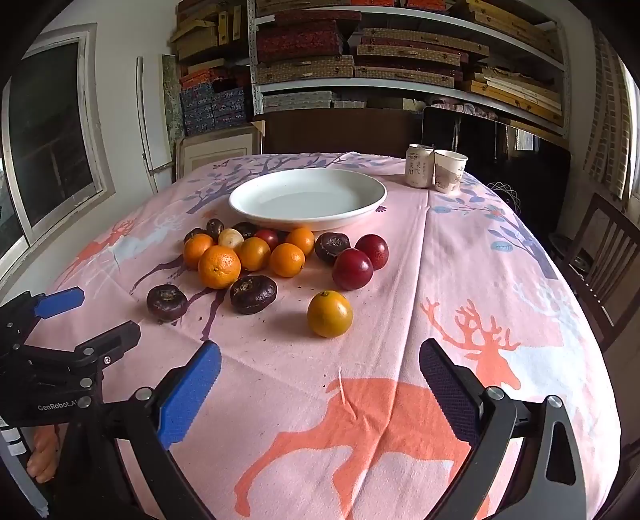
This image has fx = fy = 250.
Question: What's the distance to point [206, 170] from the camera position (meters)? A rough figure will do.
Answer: 0.68 meters.

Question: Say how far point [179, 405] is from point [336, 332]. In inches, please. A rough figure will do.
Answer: 5 inches.

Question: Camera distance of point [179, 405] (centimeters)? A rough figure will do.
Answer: 7 centimeters.

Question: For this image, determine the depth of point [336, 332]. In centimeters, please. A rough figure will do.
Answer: 19 centimeters.

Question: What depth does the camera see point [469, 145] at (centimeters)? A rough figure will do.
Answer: 94 centimeters.

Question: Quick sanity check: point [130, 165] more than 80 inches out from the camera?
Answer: No.

